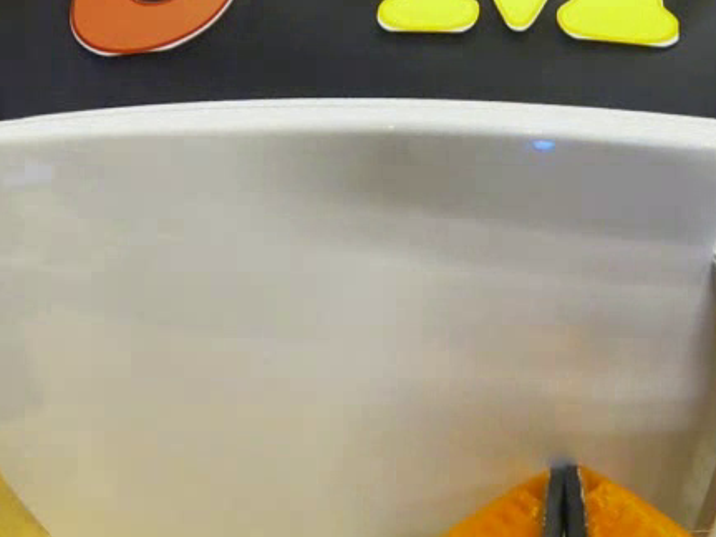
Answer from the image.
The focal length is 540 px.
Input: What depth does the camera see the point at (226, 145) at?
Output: 12 cm
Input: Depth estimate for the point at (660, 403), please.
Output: 11 cm
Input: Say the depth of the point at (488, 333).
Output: 12 cm
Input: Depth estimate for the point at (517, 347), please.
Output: 12 cm
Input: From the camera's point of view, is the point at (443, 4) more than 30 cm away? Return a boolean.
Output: true
